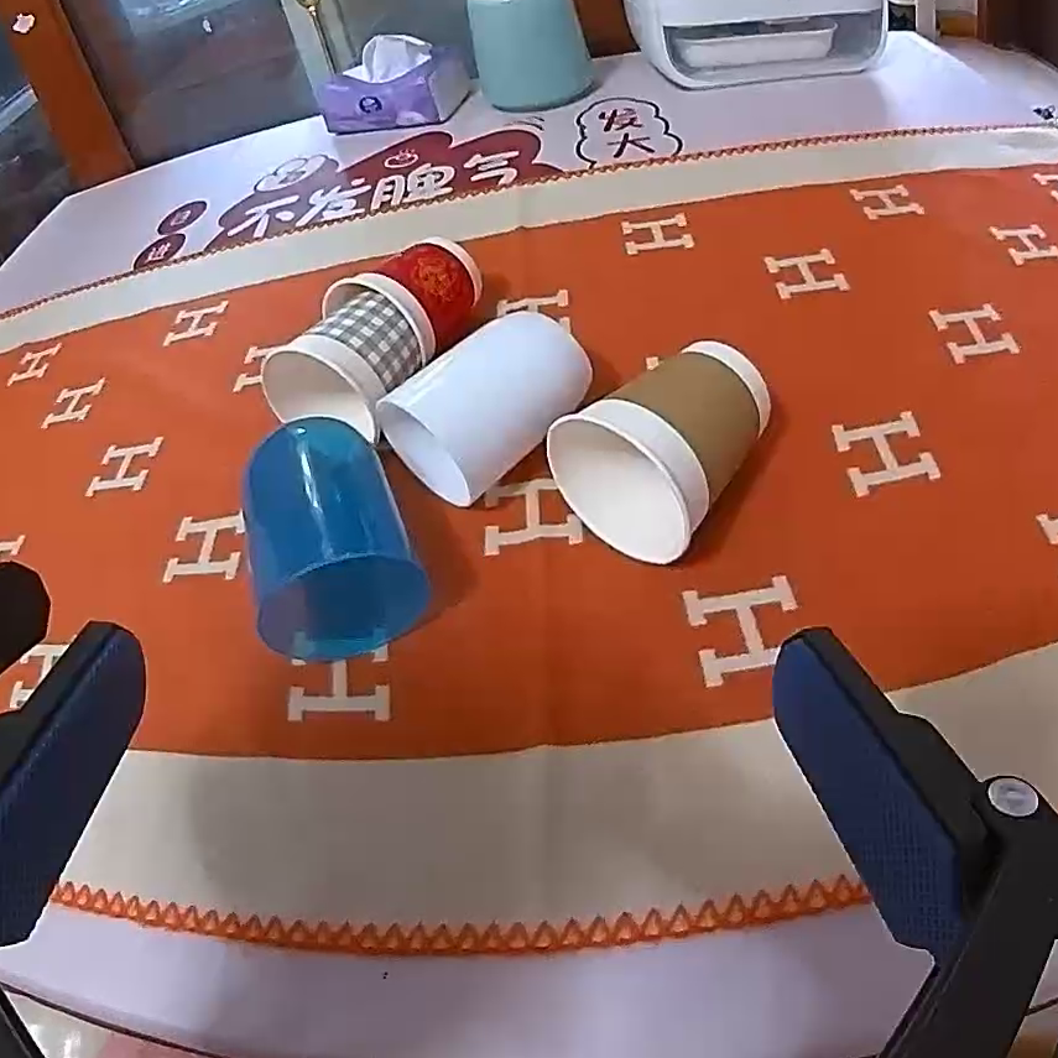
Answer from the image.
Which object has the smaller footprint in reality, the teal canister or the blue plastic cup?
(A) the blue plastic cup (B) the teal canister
(A)
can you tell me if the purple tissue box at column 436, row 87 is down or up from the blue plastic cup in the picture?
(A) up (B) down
(A)
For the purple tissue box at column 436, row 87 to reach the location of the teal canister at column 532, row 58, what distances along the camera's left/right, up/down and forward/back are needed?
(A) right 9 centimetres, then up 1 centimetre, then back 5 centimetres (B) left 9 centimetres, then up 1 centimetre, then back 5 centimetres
(A)
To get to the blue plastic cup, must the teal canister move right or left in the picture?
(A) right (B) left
(B)
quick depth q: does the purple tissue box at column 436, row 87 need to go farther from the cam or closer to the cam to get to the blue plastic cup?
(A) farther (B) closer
(B)
